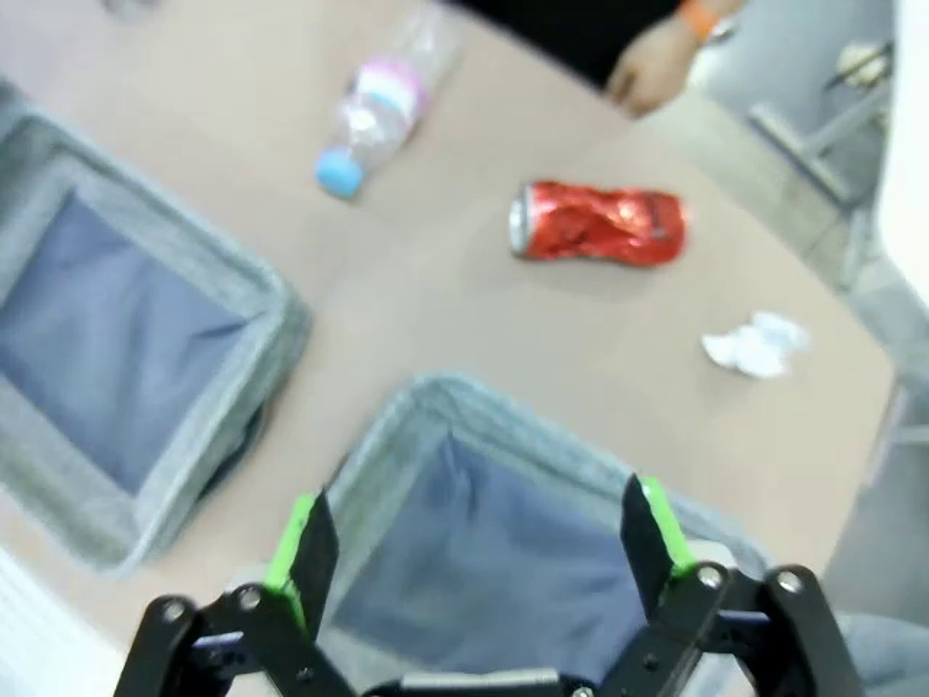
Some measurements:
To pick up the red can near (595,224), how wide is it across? ~4.9 centimetres
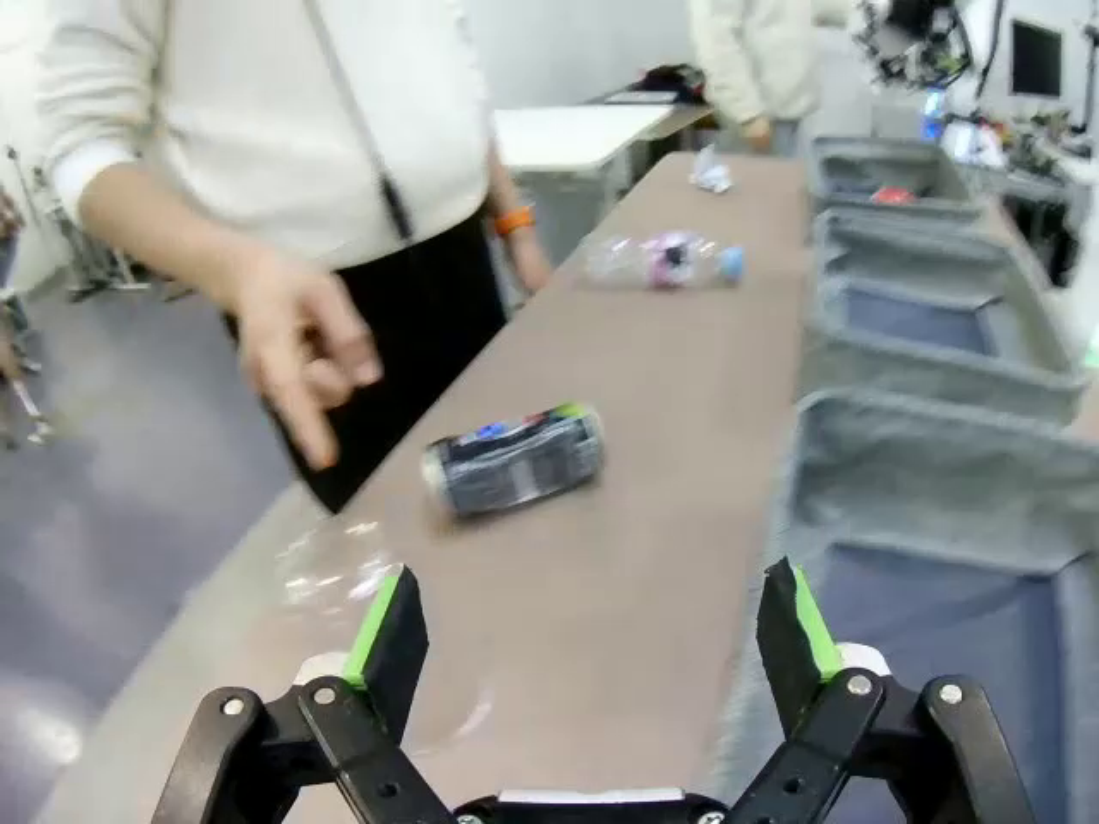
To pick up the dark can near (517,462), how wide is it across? ~5.5 centimetres
